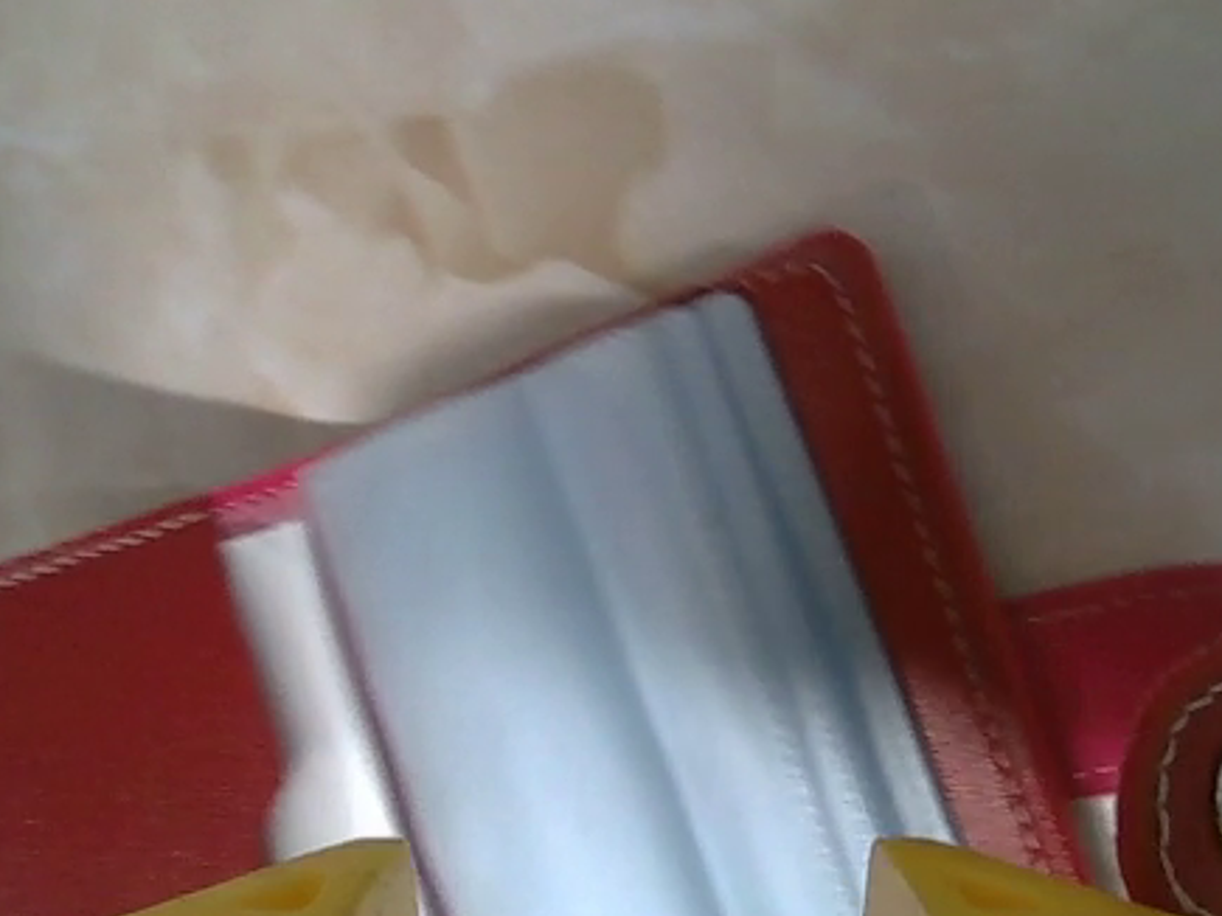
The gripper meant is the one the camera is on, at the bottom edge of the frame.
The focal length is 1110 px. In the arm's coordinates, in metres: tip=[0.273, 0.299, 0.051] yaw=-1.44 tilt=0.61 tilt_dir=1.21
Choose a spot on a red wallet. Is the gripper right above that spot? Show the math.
Red wallet: pixel (46, 731)
Going straight down, the gripper lands at: (782, 766)
Gap right in the image ≈ -0.095 m
Gap up in the image ≈ -0.008 m (measured parallel to the ground, though from here the point appears above the landing spot)
Image right, in the arm's axes = (cos(yaw), sin(yaw)) = (cos(-1.44), sin(-1.44)) = (0.130, -0.991)
Image up, in the arm's axes = (-sin(yaw), cos(yaw)) = (0.991, 0.130)
Move = gap right · image right + gap up · image up = -0.095 · (0.130, -0.991) + (-0.008) · (0.991, 0.130) = (-0.020, 0.093) m
New position = tip + move = (0.273, 0.299) + (-0.020, 0.093) = (0.253, 0.392) m
Distance to move = √((-0.020)² + 0.093²) = 0.095 m
Lined up (within 0.02 m)? 0.095 ≥ 0.02, so no
